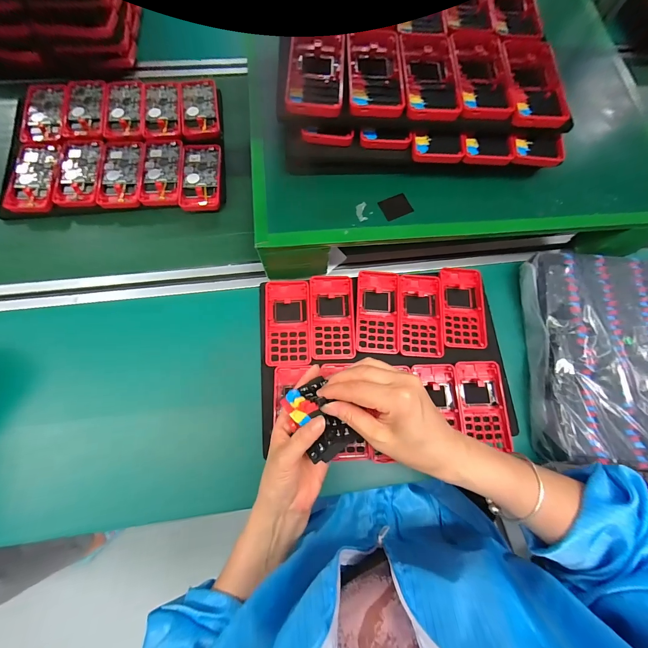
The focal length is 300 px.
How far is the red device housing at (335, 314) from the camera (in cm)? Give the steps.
Opposite edges: (329, 276), (332, 361)
True size ~ 12.2 cm
Size in the image = sqrt((332 - 329)**2 + (361 - 276)**2) = 85 px
Depth = focal length * true size / size in the image = 300 * 12.2 / 85 = 43.1 cm
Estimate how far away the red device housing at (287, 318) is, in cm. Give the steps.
Opposite edges: (285, 280), (288, 366)
True size ~ 12.2 cm
Size in the image = sqrt((288 - 285)**2 + (366 - 280)**2) = 86 px
Depth = focal length * true size / size in the image = 300 * 12.2 / 86 = 42.6 cm
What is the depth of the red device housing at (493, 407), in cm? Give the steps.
Opposite edges: (480, 361), (492, 447)
True size ~ 11.7 cm
Size in the image = sqrt((492 - 480)**2 + (447 - 361)**2) = 87 px
Depth = focal length * true size / size in the image = 300 * 11.7 / 87 = 40.3 cm
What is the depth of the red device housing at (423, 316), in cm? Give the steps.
Opposite edges: (418, 275), (422, 357)
True size ~ 11.9 cm
Size in the image = sqrt((422 - 418)**2 + (357 - 275)**2) = 82 px
Depth = focal length * true size / size in the image = 300 * 11.9 / 82 = 43.5 cm
